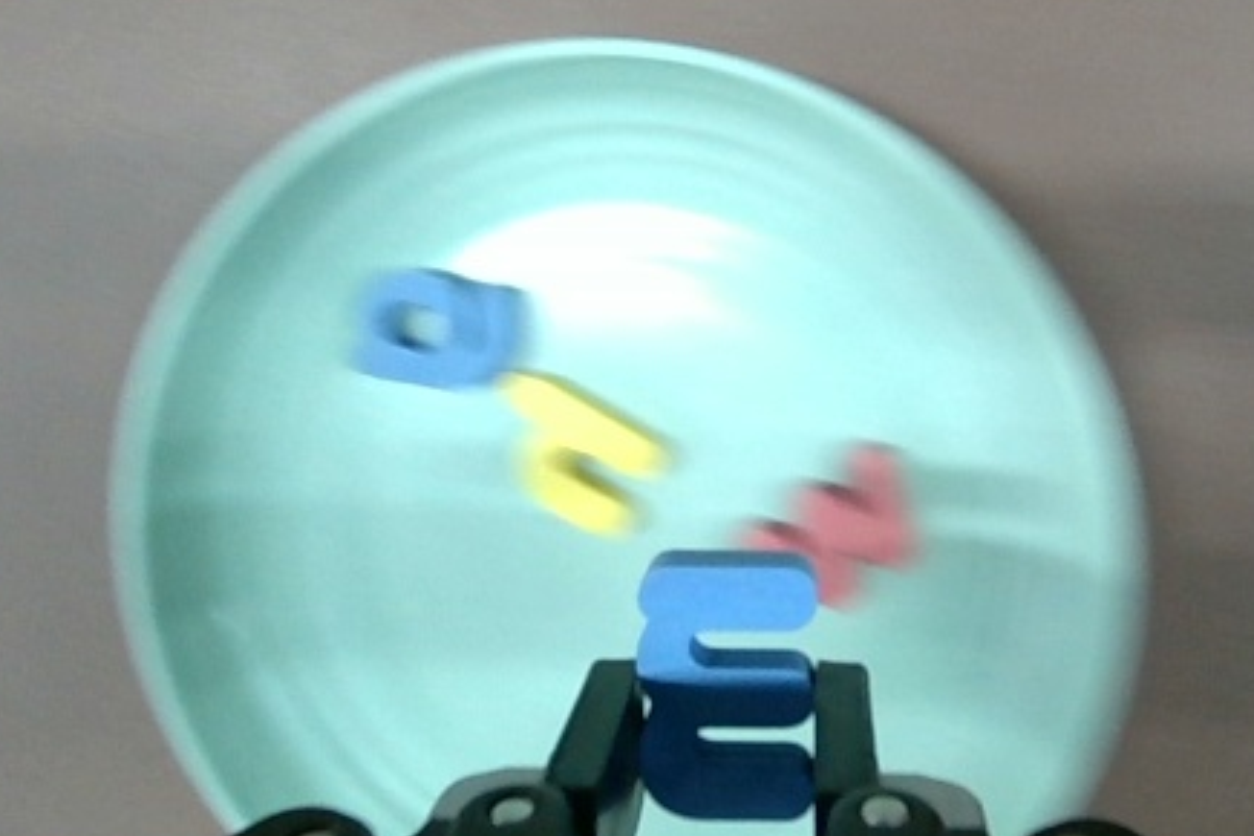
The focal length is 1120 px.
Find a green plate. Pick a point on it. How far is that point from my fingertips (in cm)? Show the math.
Where the fingertips would meet: at (725, 760), depth: about 16.4 cm
Green plate: at (750, 266), depth: about 22.9 cm
Forward = object depth - fingertip depth = 22.9 - 16.4 = 6.5 cm
Right of the fingertips: about 0.1 cm
Down from the fingertips: about -7.7 cm
Total distance = sqrt(forward^2 + right^2 + down^2) = sqrt(6.5^2 + 0.1^2 + (-7.7)^2) = 10.1 cm
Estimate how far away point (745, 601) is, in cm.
14.1
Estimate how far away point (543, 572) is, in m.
0.242
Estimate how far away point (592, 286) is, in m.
0.234
